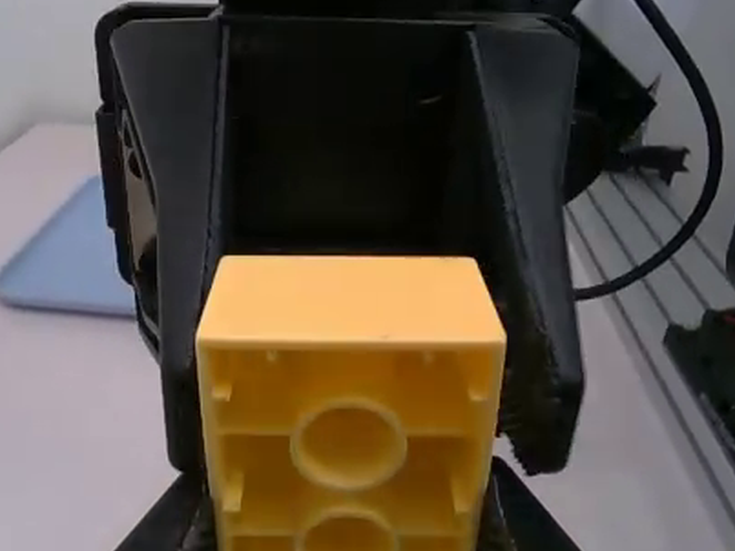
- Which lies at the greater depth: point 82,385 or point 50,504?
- Looks like point 82,385.
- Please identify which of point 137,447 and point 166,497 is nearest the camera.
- Point 166,497 is closer.
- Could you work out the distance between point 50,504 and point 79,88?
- It's about 0.673 m.
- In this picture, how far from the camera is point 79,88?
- About 0.921 m from the camera.
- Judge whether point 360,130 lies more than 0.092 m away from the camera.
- Yes.
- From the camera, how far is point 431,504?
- It's roughly 0.082 m from the lens.
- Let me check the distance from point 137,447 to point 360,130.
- It comes to 0.366 m.
